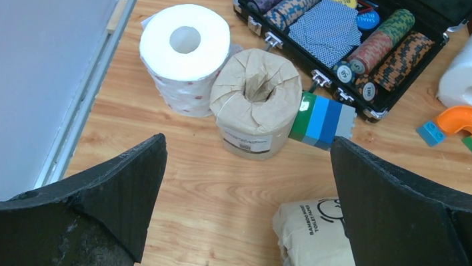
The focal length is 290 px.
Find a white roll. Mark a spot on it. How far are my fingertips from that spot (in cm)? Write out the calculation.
Where the fingertips would meet: at (248, 142), depth ≈ 14.9 cm
White roll: at (185, 55), depth ≈ 33.4 cm
Forward = object depth - fingertip depth = 33.4 - 14.9 = 18.5 cm
Right of the fingertips ≈ -7.5 cm
Down from the fingertips ≈ -7.8 cm
Total distance = √(forward² + right² + down²) = √(18.5² + (-7.5)² + (-7.8)²) = 21.4 cm
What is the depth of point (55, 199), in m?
0.069
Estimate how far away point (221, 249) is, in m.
0.356
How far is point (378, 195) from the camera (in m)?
0.095
